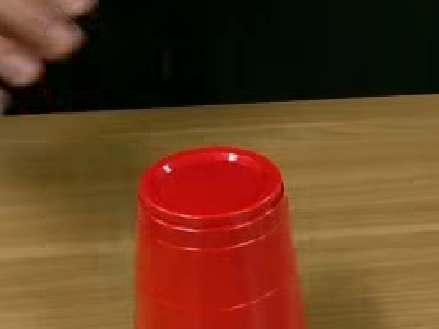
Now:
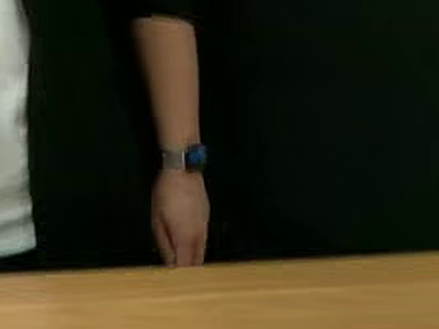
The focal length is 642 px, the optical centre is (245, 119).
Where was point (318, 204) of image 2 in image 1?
[319, 59]
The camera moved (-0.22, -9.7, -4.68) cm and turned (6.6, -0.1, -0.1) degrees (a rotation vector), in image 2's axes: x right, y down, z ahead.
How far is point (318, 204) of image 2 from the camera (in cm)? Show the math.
In image 1: (319, 59)
Lens distortion: small
Without the rotation = (319, 59) rotated by (-6.6, 0.1, 0.1) degrees = (320, 133)
Shift in y = 133 − 204 = -71 px
Pixels from centre = 133 − 119 = 14 px
Depth = (focal length × move down − pixels from centre × move ahead) / shift = (642 × (-9.7) − 14 × (-4.68)) / (-71) = (-6227.4 − (-65.52)) / (-71) = -6161.88 / (-71) = 86.8 cm
